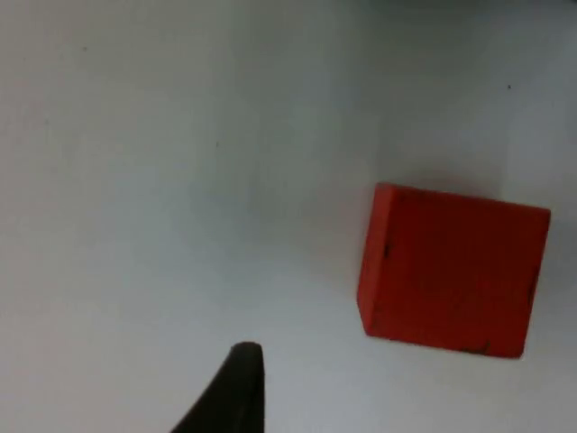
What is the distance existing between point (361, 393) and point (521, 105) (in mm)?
130

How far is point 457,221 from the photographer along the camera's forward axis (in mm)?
171

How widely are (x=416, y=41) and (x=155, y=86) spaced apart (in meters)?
0.103

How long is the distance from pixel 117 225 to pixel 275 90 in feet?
0.276

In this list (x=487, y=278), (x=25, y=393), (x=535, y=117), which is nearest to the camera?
(x=487, y=278)

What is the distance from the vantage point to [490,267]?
171 millimetres

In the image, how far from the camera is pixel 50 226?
0.746ft

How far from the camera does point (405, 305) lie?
174 mm

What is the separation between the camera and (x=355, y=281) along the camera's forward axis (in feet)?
0.728

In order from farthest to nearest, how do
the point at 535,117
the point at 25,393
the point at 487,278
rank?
the point at 25,393 → the point at 535,117 → the point at 487,278

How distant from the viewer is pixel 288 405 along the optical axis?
22.8cm

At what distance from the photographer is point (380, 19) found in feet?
0.698

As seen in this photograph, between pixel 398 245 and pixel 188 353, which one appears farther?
pixel 188 353

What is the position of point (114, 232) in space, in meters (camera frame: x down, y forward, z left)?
(0.000, 0.226, 0.071)

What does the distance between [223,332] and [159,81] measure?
0.104m

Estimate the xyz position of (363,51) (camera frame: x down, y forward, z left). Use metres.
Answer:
(-0.070, 0.214, -0.030)

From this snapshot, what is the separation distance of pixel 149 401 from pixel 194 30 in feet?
0.500

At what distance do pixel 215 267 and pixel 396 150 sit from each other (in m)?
0.086

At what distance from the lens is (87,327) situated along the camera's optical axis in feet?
0.754

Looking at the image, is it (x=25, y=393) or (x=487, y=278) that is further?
(x=25, y=393)

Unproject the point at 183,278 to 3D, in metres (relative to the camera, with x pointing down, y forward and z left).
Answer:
(0.019, 0.226, 0.043)

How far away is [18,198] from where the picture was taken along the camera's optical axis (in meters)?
0.227
